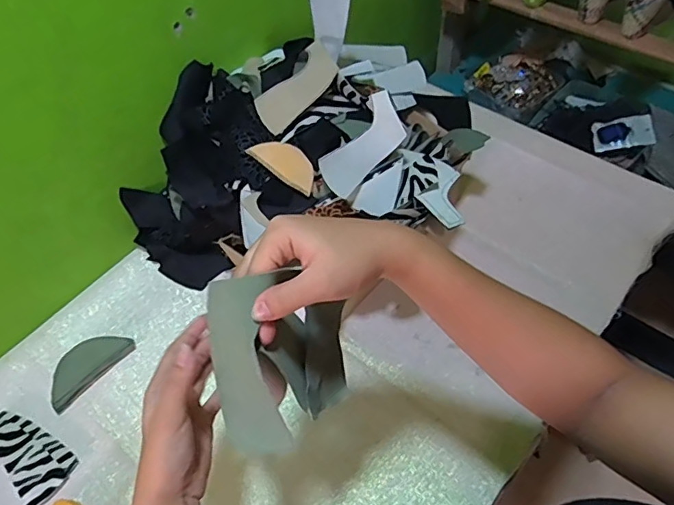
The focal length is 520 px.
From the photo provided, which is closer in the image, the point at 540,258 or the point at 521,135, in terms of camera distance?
the point at 540,258

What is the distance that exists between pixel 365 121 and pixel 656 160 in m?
0.61

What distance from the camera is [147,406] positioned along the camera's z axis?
1.240ft

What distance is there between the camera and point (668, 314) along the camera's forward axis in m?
1.23

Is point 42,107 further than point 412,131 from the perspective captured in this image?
No

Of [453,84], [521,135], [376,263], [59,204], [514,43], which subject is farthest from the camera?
[514,43]

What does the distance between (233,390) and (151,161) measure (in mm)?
488

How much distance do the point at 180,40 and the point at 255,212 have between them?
24.8cm

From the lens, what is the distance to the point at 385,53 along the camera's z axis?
2.859ft

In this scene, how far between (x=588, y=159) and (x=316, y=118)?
463mm

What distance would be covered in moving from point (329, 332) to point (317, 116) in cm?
36.2

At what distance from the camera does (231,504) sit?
1.938 feet

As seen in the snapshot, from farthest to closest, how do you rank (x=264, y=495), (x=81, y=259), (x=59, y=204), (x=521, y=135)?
(x=521, y=135)
(x=81, y=259)
(x=59, y=204)
(x=264, y=495)

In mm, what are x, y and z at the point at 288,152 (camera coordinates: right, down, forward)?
(-62, -126, 663)

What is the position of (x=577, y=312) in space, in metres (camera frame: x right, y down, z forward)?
(0.338, 0.084, 0.734)

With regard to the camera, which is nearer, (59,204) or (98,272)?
(59,204)

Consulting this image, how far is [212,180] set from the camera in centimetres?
67.8

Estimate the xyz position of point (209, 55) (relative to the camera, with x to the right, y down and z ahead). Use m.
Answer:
(-0.177, -0.274, 0.724)

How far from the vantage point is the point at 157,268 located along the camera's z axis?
0.77 meters

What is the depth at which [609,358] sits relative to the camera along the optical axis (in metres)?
0.37

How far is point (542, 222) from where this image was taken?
0.78 metres

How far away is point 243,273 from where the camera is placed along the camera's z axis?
0.33 meters

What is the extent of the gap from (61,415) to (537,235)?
0.69 m
